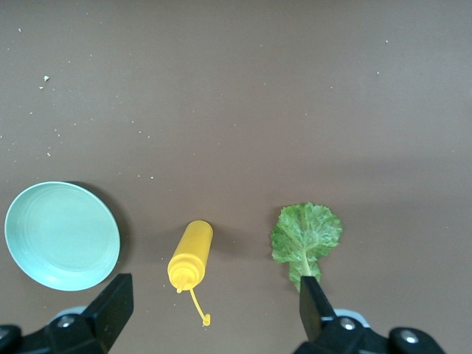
Q: Should a centred tool travel towards or away from the right side of the frame to grab the lettuce leaf?
a) away from
b) towards
A: b
Q: Suppose a light puff of air blows the yellow squeeze bottle at pixel <186, 268> slightly toward the camera's left. Do the yellow squeeze bottle at pixel <186, 268> and the lettuce leaf end up further apart or closer together?
a) closer together
b) further apart
A: b
Q: Seen from the camera, to align the gripper with the yellow squeeze bottle at pixel <186, 268>, should I move the gripper right or left?
a) right
b) left
A: b
